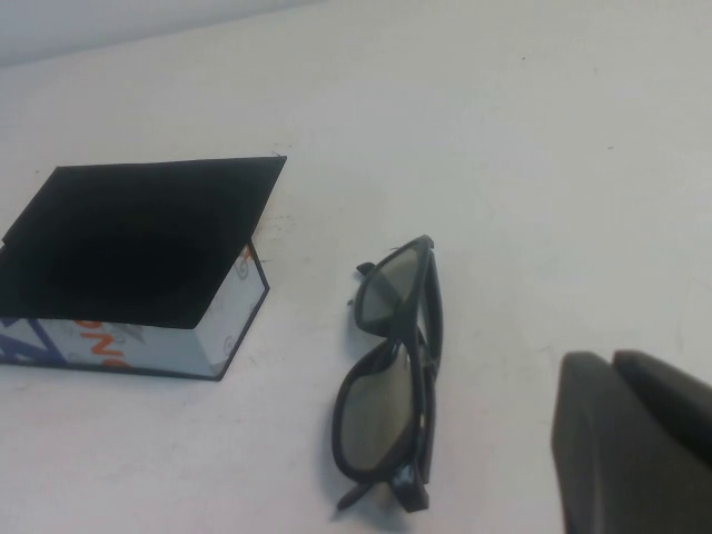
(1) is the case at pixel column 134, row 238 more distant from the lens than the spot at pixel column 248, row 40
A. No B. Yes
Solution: A
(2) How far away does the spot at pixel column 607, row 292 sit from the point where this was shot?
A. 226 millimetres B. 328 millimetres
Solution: B
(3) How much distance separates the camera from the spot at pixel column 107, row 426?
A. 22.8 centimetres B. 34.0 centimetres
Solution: B
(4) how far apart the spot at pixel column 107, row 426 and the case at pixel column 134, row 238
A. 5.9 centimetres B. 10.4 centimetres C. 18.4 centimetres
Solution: B
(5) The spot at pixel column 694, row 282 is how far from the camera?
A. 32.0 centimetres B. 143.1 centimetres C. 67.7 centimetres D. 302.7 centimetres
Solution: A
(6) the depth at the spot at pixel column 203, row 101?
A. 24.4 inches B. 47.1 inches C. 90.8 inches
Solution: A
